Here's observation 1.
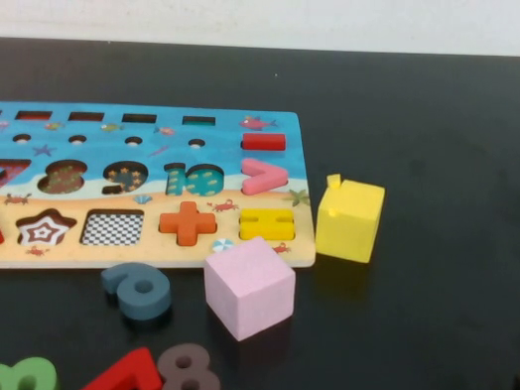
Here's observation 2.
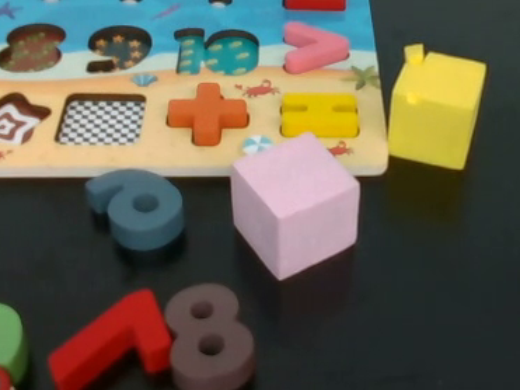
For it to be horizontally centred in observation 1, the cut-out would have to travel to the right.
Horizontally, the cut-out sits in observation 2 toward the left.
